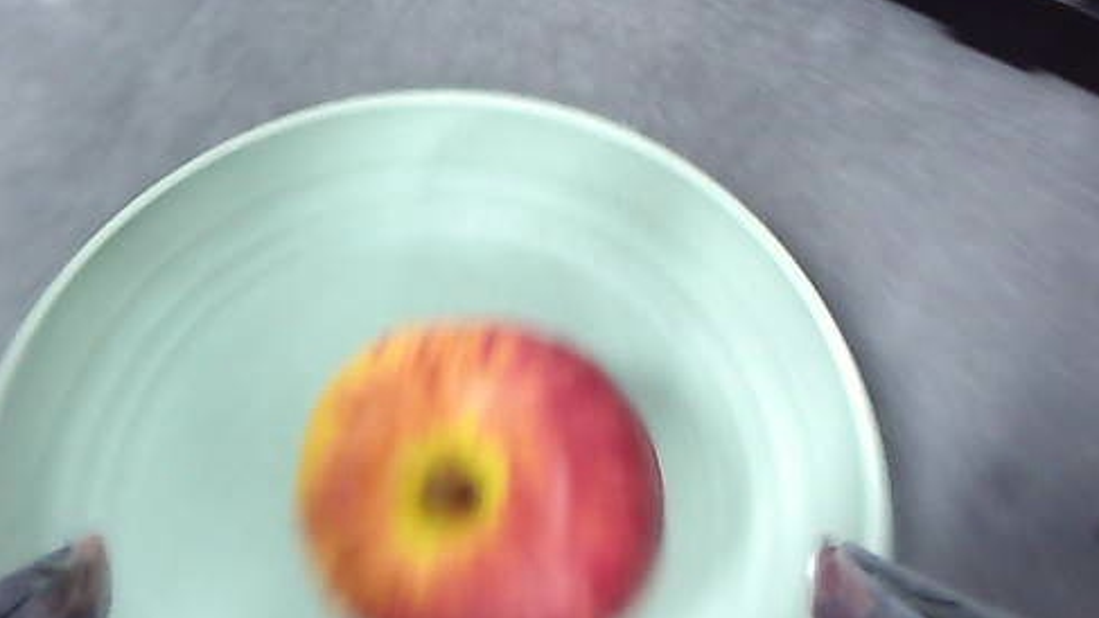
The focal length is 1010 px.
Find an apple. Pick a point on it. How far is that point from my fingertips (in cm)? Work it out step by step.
Where the fingertips would meet: pixel (466, 565), depth ≈ 13.4 cm
Apple: pixel (481, 501), depth ≈ 17.0 cm
Forward = object depth − fingertip depth = 17.0 − 13.4 = 3.6 cm
Right of the fingertips ≈ 0.3 cm
Down from the fingertips ≈ -0.4 cm
Distance = √(forward² + right² + down²) = √(3.6² + 0.3² + (-0.4)²) = 3.6 cm
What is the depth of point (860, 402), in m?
0.211
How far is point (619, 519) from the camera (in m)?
0.166
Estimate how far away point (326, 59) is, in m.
0.288
